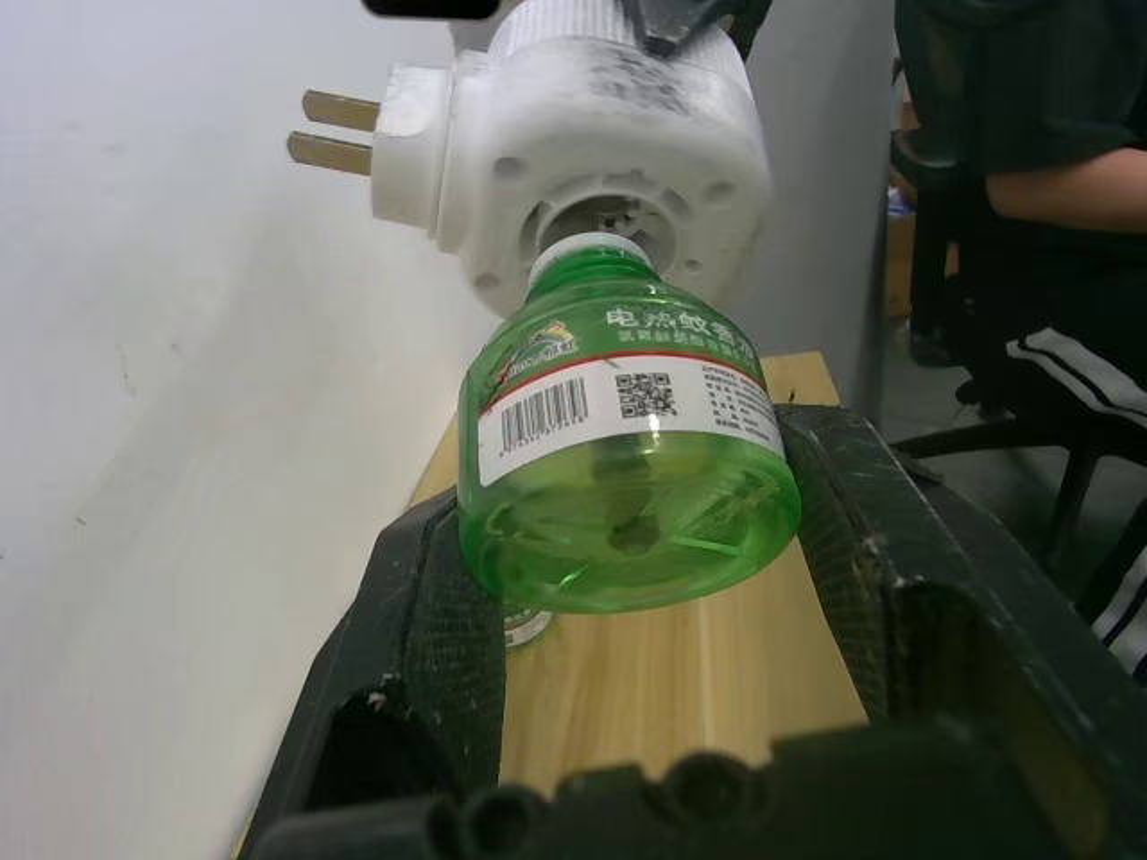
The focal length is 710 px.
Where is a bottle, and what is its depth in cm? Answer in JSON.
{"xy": [628, 482], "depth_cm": 7.4}
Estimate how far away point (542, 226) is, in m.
0.119
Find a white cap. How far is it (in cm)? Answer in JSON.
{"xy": [586, 240], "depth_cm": 10.7}
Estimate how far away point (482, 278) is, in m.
0.129
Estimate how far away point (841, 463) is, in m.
0.075
